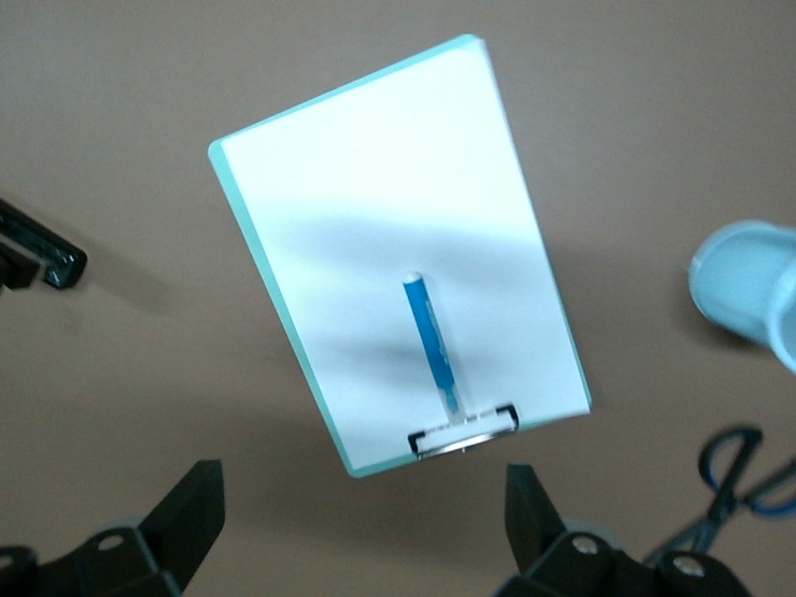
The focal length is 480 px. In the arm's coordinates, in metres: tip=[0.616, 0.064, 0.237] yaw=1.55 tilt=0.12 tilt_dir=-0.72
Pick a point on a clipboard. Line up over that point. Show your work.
Clipboard: pixel (388, 177)
Going straight down, the gripper lands at: (406, 315)
Error right in the image: about -0.013 m
Error up in the image: about 0.109 m
Image right, in the arm's axes = (cos(yaw), sin(yaw)) = (cos(1.55), sin(1.55)) = (0.021, 1.000)
Image up, in the arm's axes = (-sin(yaw), cos(yaw)) = (-1.000, 0.021)
Move = error right * image right + error up * image up = -0.013 * (0.021, 1.000) + 0.109 * (-1.000, 0.021) = (-0.109, -0.011) m
Target = tip + move = (0.616, 0.064) + (-0.109, -0.011) = (0.507, 0.053) m
Length of the move = sqrt((-0.109)^2 + (-0.011)^2) = 0.110 m
Already lined up (within 0.02 m)? 0.110 >= 0.02, so no
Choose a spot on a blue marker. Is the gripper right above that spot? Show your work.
Blue marker: pixel (413, 282)
Going straight down, the gripper lands at: (406, 315)
Error right in the image: about 0.005 m
Error up in the image: about 0.028 m
Image right, in the arm's axes = (cos(yaw), sin(yaw)) = (cos(1.55), sin(1.55)) = (0.021, 1.000)
Image up, in the arm's axes = (-sin(yaw), cos(yaw)) = (-1.000, 0.021)
Move = error right * image right + error up * image up = 0.005 * (0.021, 1.000) + 0.028 * (-1.000, 0.021) = (-0.028, 0.006) m
Target = tip + move = (0.616, 0.064) + (-0.028, 0.006) = (0.588, 0.070) m
Length of the move = sqrt((-0.028)^2 + 0.006^2) = 0.029 m
Lined up (within 0.02 m)? 0.029 >= 0.02, so no
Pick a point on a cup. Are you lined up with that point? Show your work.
Cup: pixel (741, 274)
Going straight down, the gripper lands at: (406, 315)
Error right in the image: about 0.224 m
Error up in the image: about 0.044 m
Image right, in the arm's axes = (cos(yaw), sin(yaw)) = (cos(1.55), sin(1.55)) = (0.021, 1.000)
Image up, in the arm's axes = (-sin(yaw), cos(yaw)) = (-1.000, 0.021)
Move = error right * image right + error up * image up = 0.224 * (0.021, 1.000) + 0.044 * (-1.000, 0.021) = (-0.039, 0.225) m
Target = tip + move = (0.616, 0.064) + (-0.039, 0.225) = (0.577, 0.289) m
Length of the move = sqrt((-0.039)^2 + 0.225^2) = 0.228 m
Lined up (within 0.02 m)? 0.228 >= 0.02, so no
